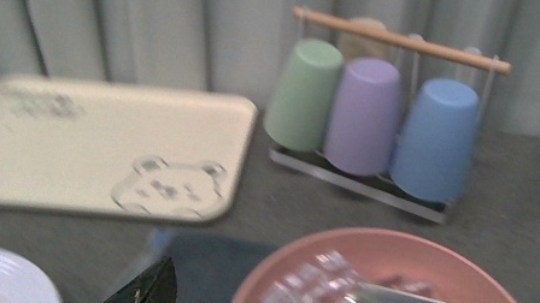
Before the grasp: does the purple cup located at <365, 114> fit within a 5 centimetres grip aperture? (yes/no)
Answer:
no
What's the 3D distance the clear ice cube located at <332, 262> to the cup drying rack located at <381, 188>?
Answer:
about 21.3 centimetres
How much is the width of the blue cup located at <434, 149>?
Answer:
about 7.1 centimetres
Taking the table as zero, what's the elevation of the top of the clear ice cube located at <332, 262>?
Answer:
about 8.9 centimetres
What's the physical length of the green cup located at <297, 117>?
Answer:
about 12.5 centimetres
